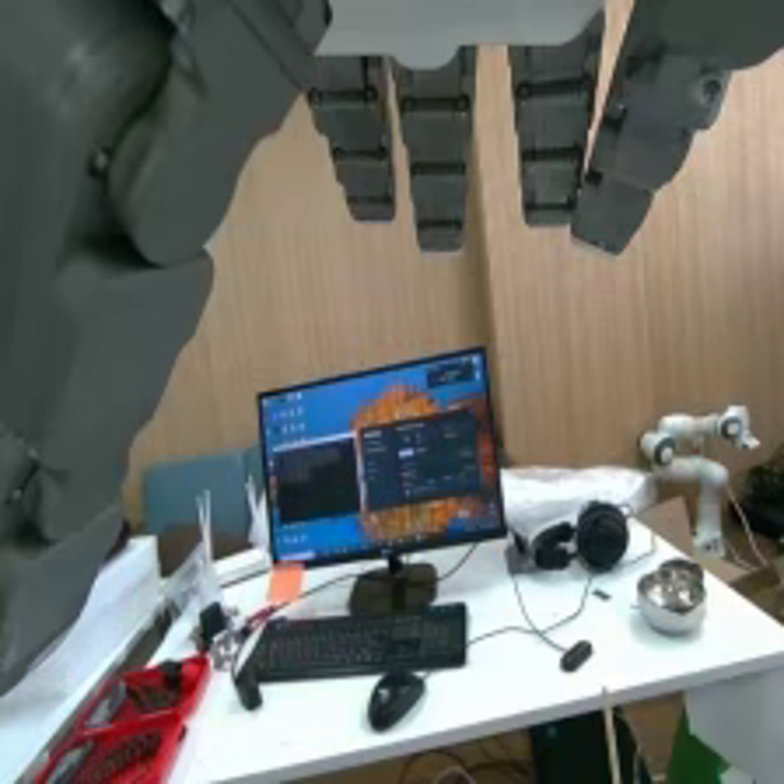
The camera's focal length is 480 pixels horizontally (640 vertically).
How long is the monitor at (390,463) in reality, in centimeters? I'd put the monitor at (390,463) at 53.8 cm.
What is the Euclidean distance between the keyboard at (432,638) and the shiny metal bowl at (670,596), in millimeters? Somewhere around 429 mm.
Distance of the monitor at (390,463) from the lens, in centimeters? 110.5 cm from the camera.
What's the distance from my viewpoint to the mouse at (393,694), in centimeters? Close to 77.0 cm.
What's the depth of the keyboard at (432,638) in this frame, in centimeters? It's about 91.7 cm away.
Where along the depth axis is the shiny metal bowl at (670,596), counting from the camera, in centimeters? The shiny metal bowl at (670,596) sits about 83.5 cm away.
